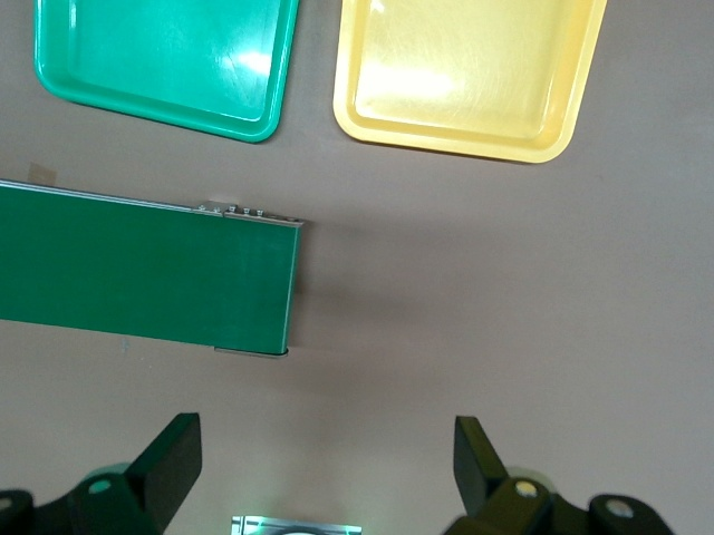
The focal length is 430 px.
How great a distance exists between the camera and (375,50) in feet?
1.523

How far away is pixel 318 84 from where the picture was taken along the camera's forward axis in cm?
47.4

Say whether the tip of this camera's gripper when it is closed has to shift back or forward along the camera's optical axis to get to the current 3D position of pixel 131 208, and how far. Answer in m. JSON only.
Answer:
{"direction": "forward", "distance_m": 0.274}

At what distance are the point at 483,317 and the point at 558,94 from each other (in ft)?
0.908

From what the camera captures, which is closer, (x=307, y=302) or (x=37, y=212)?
(x=37, y=212)

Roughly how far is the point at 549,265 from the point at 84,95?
56.6cm

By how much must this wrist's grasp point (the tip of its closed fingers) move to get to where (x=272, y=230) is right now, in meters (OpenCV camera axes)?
(-0.080, -0.101, 0.288)

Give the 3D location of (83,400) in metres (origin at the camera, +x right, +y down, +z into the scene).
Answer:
(-0.377, 0.179, 0.583)

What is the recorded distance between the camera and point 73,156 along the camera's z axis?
0.489m

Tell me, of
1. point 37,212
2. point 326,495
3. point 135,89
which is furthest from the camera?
point 326,495

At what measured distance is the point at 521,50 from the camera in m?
0.468

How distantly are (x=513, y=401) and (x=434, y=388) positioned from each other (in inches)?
4.53

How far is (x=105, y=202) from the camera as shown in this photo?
43.5 centimetres

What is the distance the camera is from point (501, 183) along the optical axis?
20.12 inches

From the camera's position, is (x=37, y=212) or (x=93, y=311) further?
(x=93, y=311)

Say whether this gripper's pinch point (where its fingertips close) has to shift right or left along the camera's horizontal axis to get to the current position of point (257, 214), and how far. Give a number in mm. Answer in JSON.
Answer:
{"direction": "left", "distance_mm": 99}

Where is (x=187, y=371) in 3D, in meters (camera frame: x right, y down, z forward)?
(-0.230, 0.137, 0.574)

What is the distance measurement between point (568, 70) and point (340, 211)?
29.2 cm

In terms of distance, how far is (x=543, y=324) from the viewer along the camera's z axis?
56.7cm

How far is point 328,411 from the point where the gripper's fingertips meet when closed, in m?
0.456

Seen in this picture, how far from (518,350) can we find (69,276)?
1.788ft

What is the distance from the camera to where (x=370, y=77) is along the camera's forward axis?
0.472 m

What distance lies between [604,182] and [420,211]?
0.224 meters

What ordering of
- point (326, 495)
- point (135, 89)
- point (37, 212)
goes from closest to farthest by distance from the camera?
point (37, 212)
point (135, 89)
point (326, 495)

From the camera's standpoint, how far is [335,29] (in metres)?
0.459

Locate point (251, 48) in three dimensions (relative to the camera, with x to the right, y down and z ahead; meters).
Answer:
(-0.117, -0.238, 0.462)
